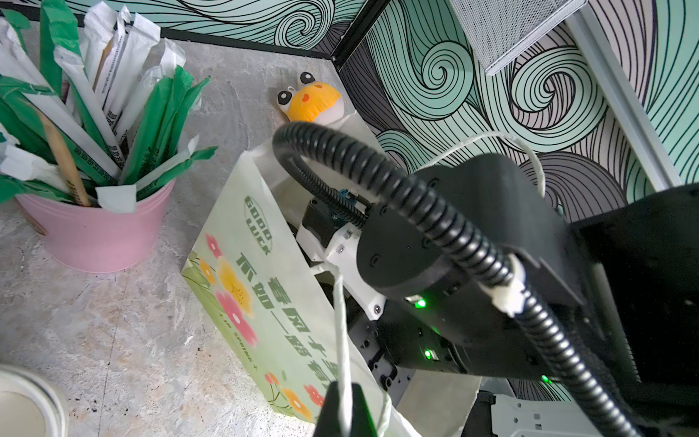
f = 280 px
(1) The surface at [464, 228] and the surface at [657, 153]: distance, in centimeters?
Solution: Approximately 59.9 cm.
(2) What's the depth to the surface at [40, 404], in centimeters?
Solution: 13.2 cm.
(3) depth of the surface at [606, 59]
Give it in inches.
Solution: 18.5 in or so.
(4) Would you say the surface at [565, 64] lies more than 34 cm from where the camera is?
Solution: yes
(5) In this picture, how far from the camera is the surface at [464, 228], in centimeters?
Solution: Somewhere near 7.6 cm.
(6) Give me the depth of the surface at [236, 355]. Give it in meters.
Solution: 0.344 m, roughly.
